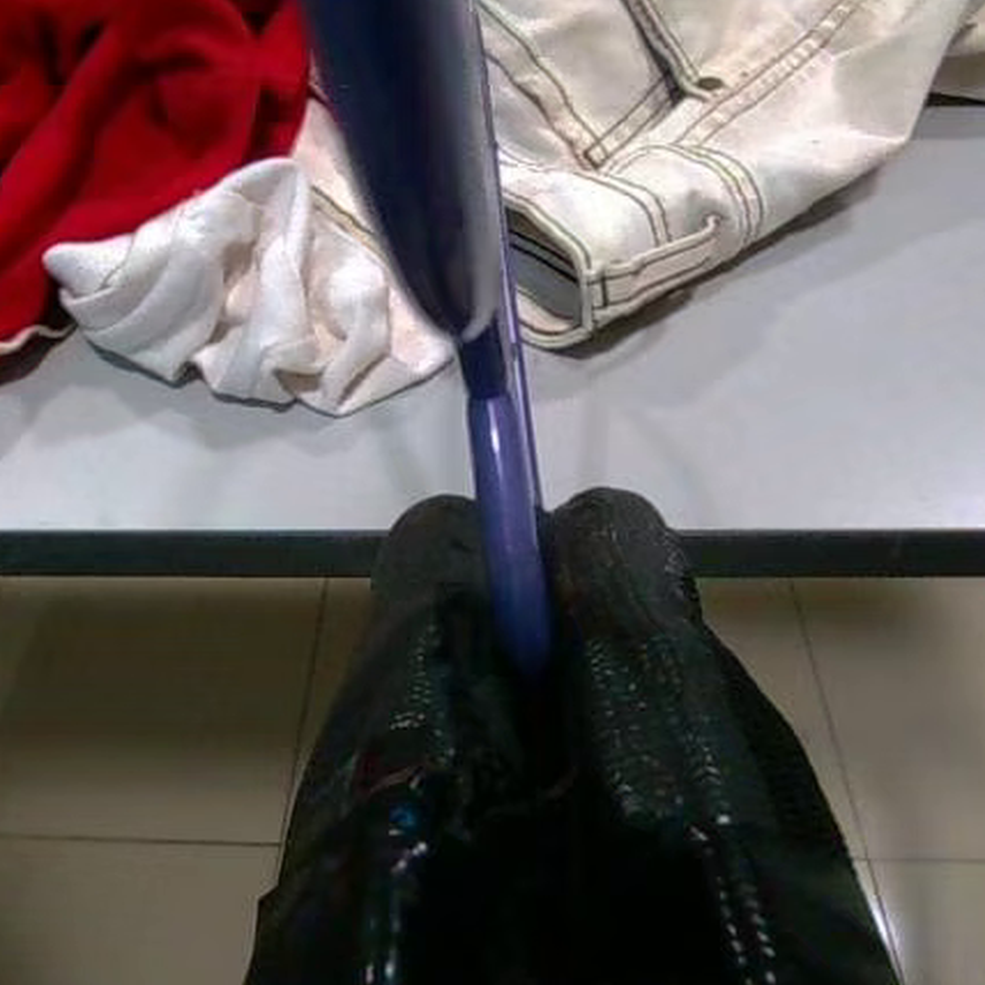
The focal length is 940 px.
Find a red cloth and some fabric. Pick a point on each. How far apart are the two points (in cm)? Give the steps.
Red cloth: pixel (14, 97), depth ≈ 28.0 cm
Fabric: pixel (240, 288), depth ≈ 24.8 cm
Gap in the image plane ≈ 9.9 cm
Depth gap = 28.0 - 24.8 = 3.2 cm
Distance = √(gap in the image plane² + depth gap²) = √(9.9² + 3.2²) = 10.4 cm
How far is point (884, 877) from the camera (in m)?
0.805
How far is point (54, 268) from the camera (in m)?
0.248
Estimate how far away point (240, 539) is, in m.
0.227
